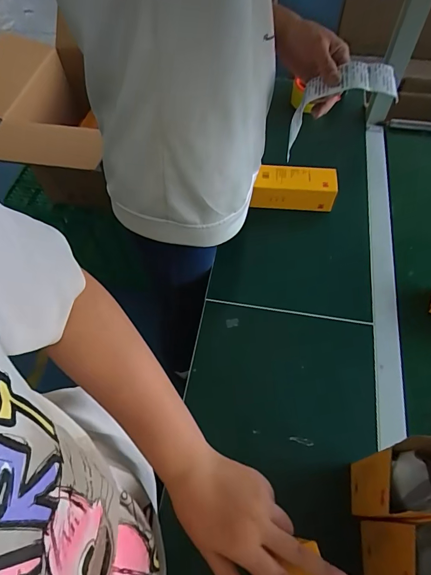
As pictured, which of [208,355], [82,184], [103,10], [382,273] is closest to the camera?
[103,10]

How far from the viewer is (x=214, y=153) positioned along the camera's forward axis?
0.465m

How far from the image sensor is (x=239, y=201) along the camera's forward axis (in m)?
0.575

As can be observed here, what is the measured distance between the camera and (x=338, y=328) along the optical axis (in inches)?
25.24

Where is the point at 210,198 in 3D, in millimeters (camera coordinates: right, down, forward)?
(-6, -124, 521)

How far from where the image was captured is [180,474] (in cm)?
35.3

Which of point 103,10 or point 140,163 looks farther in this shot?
point 140,163

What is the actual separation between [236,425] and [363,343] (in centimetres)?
24.9

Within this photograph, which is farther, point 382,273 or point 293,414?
point 382,273

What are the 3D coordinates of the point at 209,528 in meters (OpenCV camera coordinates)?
(-0.005, 0.217, 0.337)

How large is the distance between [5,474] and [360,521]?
0.500m

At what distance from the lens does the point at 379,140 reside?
0.912m

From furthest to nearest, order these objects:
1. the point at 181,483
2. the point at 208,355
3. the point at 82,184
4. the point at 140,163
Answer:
the point at 82,184 → the point at 208,355 → the point at 140,163 → the point at 181,483

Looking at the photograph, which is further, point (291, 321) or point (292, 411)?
point (291, 321)

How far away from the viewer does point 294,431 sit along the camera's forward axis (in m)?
0.565

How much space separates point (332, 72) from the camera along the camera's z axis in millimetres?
523

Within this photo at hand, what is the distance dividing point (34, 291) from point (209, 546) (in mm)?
272

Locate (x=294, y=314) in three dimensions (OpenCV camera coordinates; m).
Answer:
(0.141, 0.047, 0.664)

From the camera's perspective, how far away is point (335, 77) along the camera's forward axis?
0.526 m

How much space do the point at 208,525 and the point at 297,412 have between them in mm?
279

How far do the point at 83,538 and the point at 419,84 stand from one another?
1.472 metres

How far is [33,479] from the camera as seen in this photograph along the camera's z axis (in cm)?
16.9

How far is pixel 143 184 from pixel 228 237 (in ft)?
0.505
